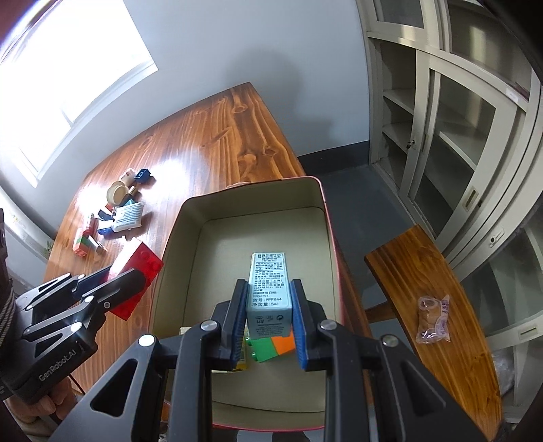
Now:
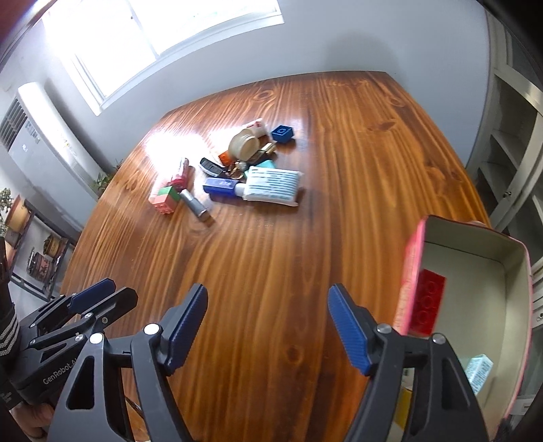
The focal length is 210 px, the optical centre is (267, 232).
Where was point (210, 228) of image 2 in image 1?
[103, 257]
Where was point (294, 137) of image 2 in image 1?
[151, 174]
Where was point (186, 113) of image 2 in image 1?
[98, 172]
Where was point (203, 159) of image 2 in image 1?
[99, 211]
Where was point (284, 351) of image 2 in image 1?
[134, 321]
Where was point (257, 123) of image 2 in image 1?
[127, 173]
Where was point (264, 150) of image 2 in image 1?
[129, 193]
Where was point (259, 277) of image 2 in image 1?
hidden
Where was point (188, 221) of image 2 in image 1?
[94, 256]
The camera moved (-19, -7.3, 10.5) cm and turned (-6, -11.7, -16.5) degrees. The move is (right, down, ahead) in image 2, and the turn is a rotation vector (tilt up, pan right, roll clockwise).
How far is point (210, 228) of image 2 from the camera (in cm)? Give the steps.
Match in image 1: (103, 257)
Lens distortion: too large to triangulate
Depth by eye ≈ 31.0 cm
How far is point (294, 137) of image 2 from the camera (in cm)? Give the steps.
Match in image 1: (151, 174)
Lens distortion: too large to triangulate
Depth by eye ≈ 37.8 cm
